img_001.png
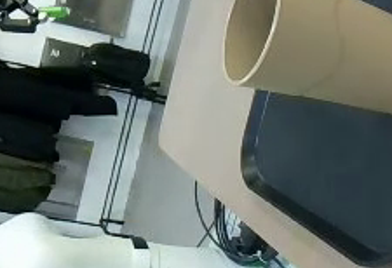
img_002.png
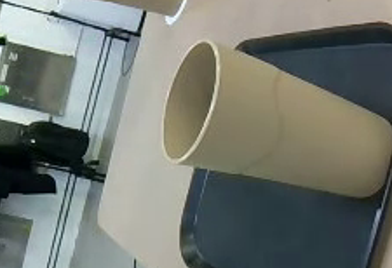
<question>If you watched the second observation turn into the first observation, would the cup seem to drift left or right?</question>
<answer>Right</answer>
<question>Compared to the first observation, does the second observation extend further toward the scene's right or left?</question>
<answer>Right</answer>
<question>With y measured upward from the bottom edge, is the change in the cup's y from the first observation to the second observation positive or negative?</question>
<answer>Negative</answer>
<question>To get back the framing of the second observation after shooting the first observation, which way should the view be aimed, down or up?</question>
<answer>Up</answer>
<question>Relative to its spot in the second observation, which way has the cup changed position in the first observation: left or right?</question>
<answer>Right</answer>
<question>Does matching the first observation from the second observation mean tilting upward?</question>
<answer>No</answer>
